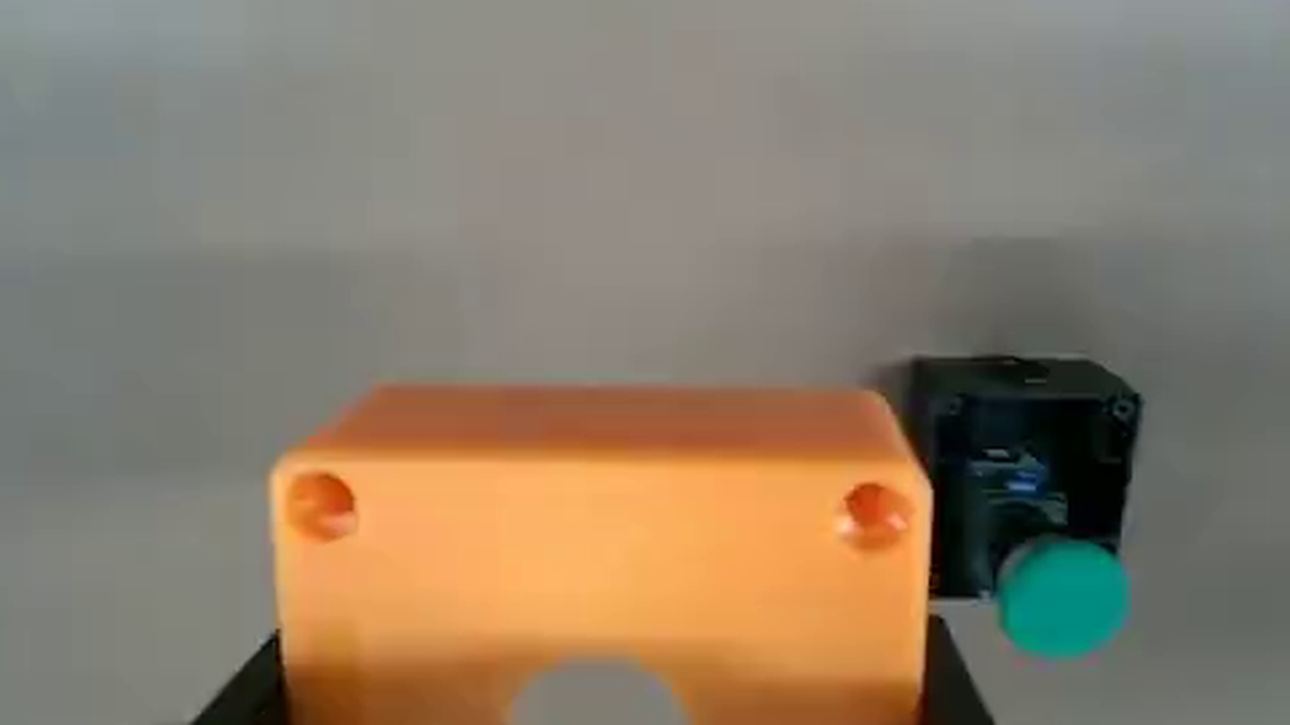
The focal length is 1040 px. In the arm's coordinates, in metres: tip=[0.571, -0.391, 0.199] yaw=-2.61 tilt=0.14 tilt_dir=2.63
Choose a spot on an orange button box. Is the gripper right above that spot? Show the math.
Orange button box: at (603, 568)
Where the gripper would land: (621, 637)
Offset right in the picture: about -0.002 m
Offset up in the picture: about 0.029 m
Picture right, in the arm's axes = (cos(yaw), sin(yaw)) = (cos(-2.61), sin(-2.61)) = (-0.862, -0.507)
Picture up, in the arm's axes = (-sin(yaw), cos(yaw)) = (0.507, -0.862)
Move = offset right * picture right + offset up * picture up = -0.002 * (-0.862, -0.507) + 0.029 * (0.507, -0.862) = (0.016, -0.024) m
New position = tip + move = (0.571, -0.391) + (0.016, -0.024) = (0.587, -0.415) m
Distance to move = sqrt(0.016^2 + (-0.024)^2) = 0.029 m
Lined up (within 0.02 m)? 0.029 >= 0.02, so no
